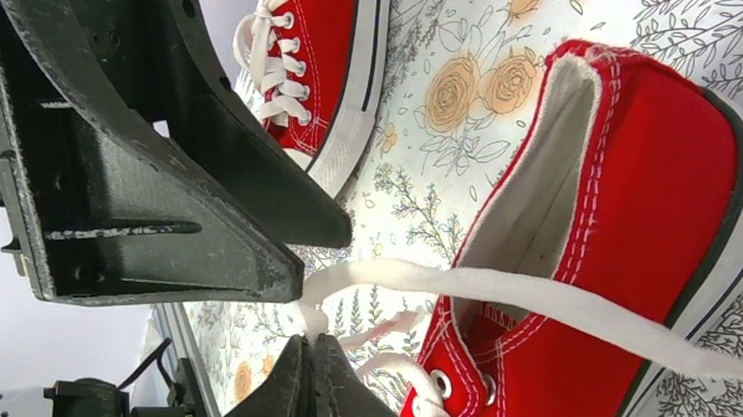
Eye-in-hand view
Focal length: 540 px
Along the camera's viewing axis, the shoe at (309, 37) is 330 millimetres out.
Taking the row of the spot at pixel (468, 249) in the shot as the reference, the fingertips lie below it.
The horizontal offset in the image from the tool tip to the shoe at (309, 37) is 4 millimetres left.
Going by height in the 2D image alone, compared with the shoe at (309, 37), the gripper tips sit lower.
